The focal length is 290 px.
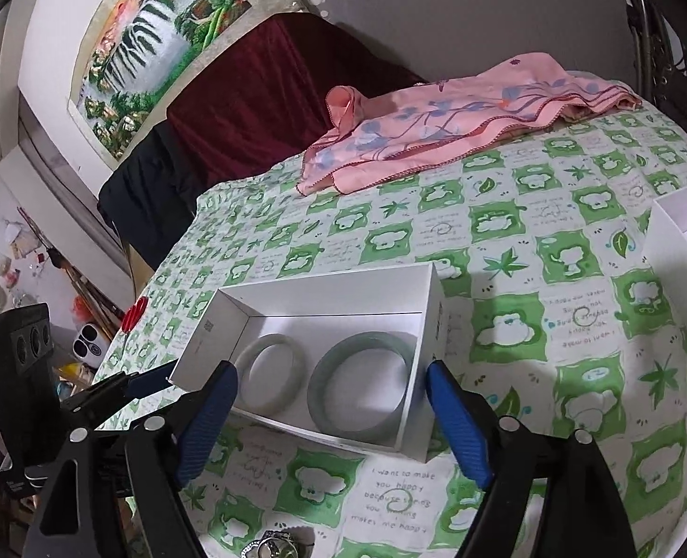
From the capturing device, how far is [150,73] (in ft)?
1.948

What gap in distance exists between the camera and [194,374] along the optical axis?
0.204 m

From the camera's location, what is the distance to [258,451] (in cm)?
16.2

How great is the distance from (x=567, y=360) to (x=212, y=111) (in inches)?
27.87

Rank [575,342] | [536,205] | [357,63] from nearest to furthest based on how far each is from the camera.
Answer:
1. [575,342]
2. [536,205]
3. [357,63]

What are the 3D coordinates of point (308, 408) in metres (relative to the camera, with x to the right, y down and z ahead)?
(-0.021, 0.079, 0.162)

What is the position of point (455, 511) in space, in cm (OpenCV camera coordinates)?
(5.3, 10.5, 9.2)

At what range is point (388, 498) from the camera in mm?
111

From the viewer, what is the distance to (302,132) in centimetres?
50.6

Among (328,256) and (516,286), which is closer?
(516,286)

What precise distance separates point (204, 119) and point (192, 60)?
10.92 inches

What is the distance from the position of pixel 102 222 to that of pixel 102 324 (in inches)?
37.09

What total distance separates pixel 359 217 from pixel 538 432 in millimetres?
244

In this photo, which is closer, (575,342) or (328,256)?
(575,342)

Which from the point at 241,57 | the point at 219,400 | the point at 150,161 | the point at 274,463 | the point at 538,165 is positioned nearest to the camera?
the point at 219,400

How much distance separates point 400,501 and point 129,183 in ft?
3.743

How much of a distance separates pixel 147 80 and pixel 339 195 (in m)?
0.891

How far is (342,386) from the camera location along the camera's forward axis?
16.9 cm

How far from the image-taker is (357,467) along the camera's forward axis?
131 mm

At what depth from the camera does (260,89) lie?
456 mm

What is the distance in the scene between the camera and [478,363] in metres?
0.140

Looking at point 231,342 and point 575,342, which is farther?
point 231,342

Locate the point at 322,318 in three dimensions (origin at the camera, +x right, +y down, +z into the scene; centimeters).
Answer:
(-1.6, 3.0, 21.6)
